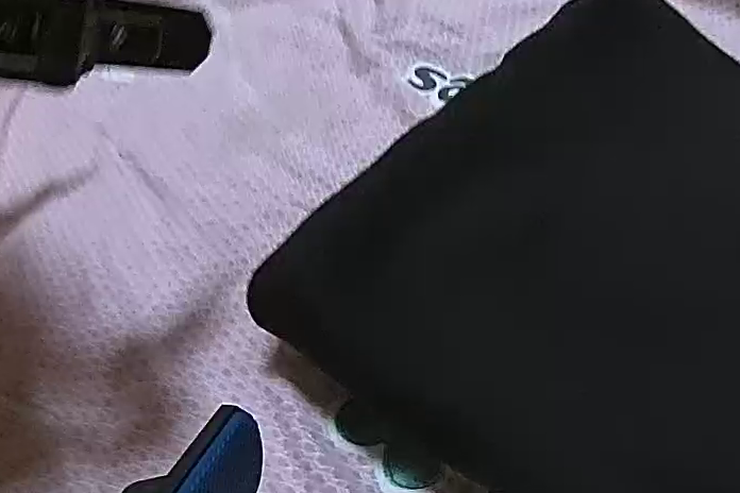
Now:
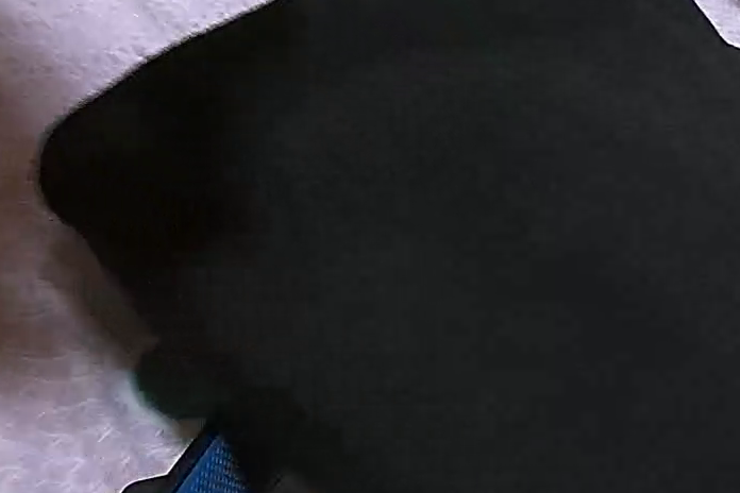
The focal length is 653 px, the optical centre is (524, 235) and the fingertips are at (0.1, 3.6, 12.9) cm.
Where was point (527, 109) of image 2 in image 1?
[579, 192]
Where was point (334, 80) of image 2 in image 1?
[438, 204]
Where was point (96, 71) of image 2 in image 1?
[270, 226]
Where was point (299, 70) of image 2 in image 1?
[416, 199]
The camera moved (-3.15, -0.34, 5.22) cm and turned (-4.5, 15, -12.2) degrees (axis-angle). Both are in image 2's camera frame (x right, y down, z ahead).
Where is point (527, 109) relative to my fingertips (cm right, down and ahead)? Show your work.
Same point in image 1: (579, 192)
Lens distortion: small
Without the rotation = (579, 192) rotated by (4.5, -15, 12.2) degrees = (421, 134)
Shift in x = 421 - 527 = -106 px
Pixels from centre = 421 - 524 = -103 px
Depth = (focal length · move right - pixels from centre · move ahead) / shift = (653 · (-3.15) - (-103) · 5.22) / (-106) = (-2056.95 - (-537.66)) / (-106) = -1519.29 / (-106) = 14.3 cm
Right of the camera = (x - centre x) · depth / focal length = (527 - 524) · 14.3 / 653 = 0.1 cm
Down from the camera = (y - centre y) · depth / focal length = (109 - 235) · 14.3 / 653 = -2.8 cm
Offset = (right, down, depth) - fingertips = (0.1, -2.8, 14.3) - (0.1, 3.6, 12.9) = (0.0, -6.4, 1.4) cm
Would closing now pinch that exact spot? no
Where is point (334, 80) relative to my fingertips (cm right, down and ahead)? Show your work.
Same point in image 1: (438, 204)
Lens distortion: too large to triangulate
Estimated depth ≈ 13.0 cm
Right of the camera ≈ -4.0 cm
Down from the camera ≈ -3.2 cm
Offset = (right, down, depth) - fingertips = (-4.0, -3.2, 13.0) - (0.1, 3.6, 12.9) = (-4.1, -6.8, 0.1) cm
Would closing now pinch that exact spot? no
